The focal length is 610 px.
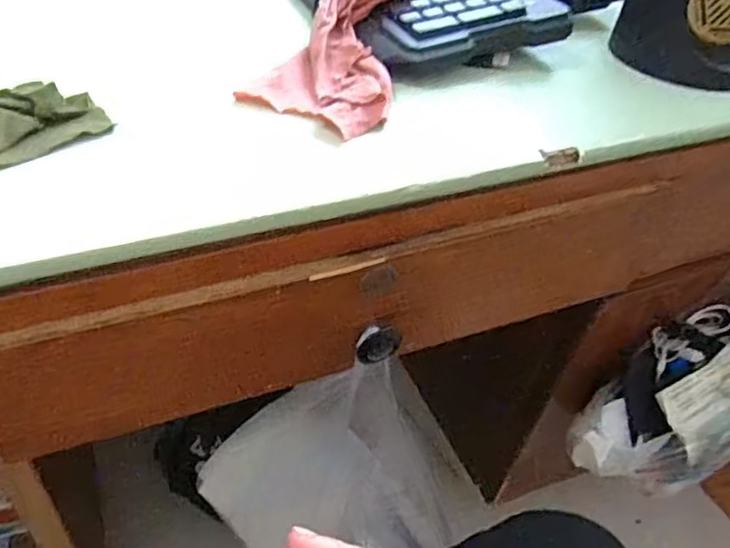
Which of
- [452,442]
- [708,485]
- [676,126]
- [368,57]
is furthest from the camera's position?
[708,485]

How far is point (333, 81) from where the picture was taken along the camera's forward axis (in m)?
0.437

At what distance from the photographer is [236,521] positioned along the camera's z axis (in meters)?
0.677

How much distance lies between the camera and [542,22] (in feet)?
1.526

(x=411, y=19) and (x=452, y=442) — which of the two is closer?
(x=411, y=19)

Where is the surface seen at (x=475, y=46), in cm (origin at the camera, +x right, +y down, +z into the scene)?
(8.0, -16.9, 45.5)

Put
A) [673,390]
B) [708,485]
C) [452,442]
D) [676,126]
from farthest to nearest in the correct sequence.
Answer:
[708,485] > [452,442] > [673,390] > [676,126]

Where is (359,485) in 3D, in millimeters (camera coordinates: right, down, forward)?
(-9, 232, 680)

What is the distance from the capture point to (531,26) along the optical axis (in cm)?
46.3

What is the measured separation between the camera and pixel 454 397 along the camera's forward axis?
0.893 m

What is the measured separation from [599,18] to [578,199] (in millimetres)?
176

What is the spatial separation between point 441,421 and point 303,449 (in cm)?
32.0

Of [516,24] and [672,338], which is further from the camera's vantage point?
[672,338]

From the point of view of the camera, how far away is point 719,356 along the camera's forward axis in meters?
0.664

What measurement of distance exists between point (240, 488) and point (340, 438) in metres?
0.126

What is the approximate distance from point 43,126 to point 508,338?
594 mm

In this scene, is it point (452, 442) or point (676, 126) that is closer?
point (676, 126)

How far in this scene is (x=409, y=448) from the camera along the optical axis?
68.1cm

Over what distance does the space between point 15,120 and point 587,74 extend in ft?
1.370

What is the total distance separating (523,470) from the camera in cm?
82.3

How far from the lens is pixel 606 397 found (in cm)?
65.9

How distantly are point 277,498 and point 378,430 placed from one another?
0.136 m

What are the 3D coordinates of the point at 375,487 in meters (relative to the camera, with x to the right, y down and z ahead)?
(0.008, 0.233, 0.677)
